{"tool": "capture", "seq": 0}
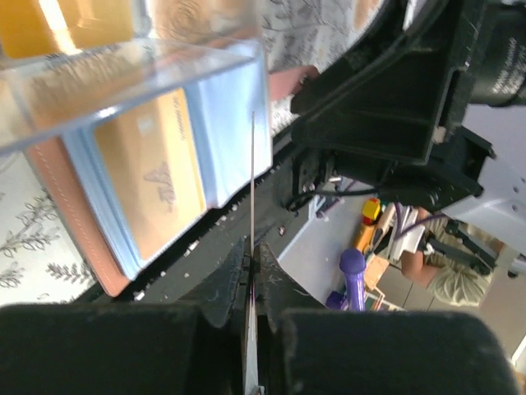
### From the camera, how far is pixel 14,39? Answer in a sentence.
The camera is 12.0 centimeters from pixel 14,39.

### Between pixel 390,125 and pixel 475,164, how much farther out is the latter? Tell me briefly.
About 13.3 centimeters further away.

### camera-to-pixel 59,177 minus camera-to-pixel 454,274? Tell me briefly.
Close to -121.4 centimeters.

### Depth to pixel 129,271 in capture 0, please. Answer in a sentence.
It's roughly 19.1 centimeters from the lens.

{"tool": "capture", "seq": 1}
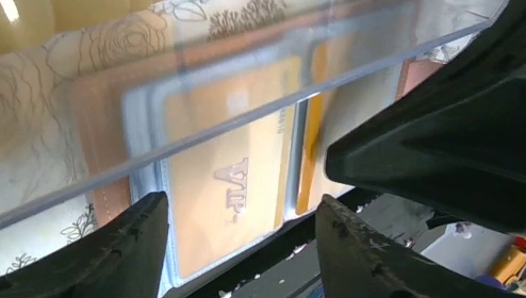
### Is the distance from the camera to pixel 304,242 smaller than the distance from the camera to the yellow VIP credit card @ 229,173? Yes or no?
no

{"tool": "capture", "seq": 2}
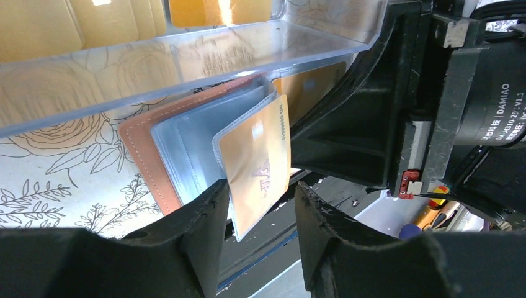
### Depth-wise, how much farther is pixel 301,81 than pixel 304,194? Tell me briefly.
6.5 centimeters farther.

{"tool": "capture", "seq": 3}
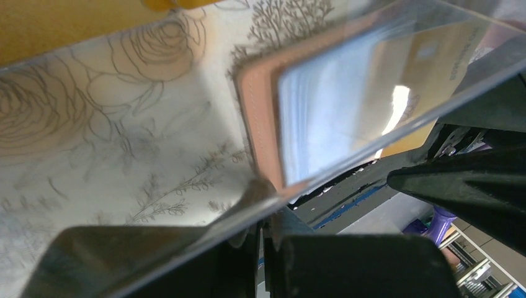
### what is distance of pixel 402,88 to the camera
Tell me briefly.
Looks like 14.4 centimeters.

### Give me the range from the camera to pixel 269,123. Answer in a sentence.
I'd say 11.9 centimeters.

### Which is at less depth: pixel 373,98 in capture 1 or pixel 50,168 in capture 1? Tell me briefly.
Pixel 50,168 in capture 1, it seems.

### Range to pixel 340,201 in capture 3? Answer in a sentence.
Its depth is about 24.7 centimeters.

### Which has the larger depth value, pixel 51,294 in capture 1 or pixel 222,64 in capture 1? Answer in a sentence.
That would be pixel 222,64 in capture 1.

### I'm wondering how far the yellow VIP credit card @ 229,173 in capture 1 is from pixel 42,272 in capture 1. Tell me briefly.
Around 10.2 centimeters, point to point.

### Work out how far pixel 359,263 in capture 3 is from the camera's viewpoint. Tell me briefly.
Somewhere near 3.1 centimeters.

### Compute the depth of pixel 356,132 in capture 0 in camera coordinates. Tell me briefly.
Close to 21.6 centimeters.

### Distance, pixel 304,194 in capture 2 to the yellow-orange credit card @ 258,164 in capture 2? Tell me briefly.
Estimated: 5.3 centimeters.

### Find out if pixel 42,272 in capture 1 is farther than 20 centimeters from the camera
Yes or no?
no

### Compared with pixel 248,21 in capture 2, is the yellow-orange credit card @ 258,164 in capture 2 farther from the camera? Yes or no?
yes

